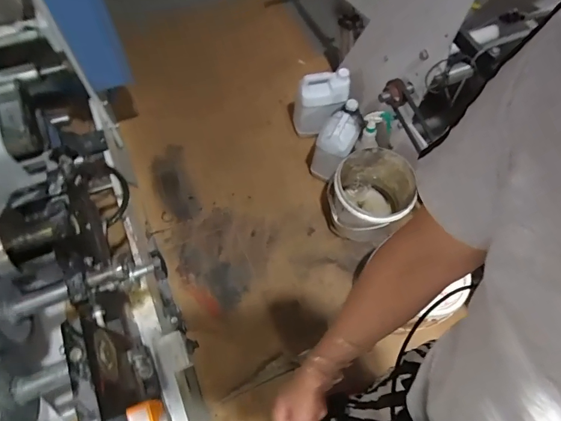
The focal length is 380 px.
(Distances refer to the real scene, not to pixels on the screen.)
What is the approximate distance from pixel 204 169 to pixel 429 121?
97.2cm

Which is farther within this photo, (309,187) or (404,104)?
(309,187)

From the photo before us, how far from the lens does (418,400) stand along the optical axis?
0.397 metres

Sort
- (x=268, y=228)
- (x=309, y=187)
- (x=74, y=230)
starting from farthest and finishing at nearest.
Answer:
(x=309, y=187) → (x=268, y=228) → (x=74, y=230)

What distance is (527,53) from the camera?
18.6 centimetres

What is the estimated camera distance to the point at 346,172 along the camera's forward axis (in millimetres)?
1353

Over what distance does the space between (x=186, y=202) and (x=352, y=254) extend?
25.46 inches

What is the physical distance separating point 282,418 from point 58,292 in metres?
0.445

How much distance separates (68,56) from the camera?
3.640 ft

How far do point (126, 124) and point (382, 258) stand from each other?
52.11 inches

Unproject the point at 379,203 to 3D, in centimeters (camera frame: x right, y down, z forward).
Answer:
(35.9, -2.5, 136.6)

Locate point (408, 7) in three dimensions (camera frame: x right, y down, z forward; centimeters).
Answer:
(37.5, -59.2, 109.7)

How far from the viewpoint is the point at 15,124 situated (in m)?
1.083

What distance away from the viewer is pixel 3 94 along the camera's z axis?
1.038 meters

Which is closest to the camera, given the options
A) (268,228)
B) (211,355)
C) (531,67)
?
(531,67)

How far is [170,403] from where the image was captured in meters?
0.895

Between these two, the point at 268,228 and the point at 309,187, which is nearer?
the point at 268,228

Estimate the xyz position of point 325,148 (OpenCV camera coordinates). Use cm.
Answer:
(15.8, -21.4, 131.7)

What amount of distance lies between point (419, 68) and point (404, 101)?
10.4 cm

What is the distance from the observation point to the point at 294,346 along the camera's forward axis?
1223 mm

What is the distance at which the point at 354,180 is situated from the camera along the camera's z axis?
4.554ft

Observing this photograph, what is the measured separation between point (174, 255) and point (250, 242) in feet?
0.892

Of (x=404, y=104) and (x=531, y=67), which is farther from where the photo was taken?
(x=404, y=104)
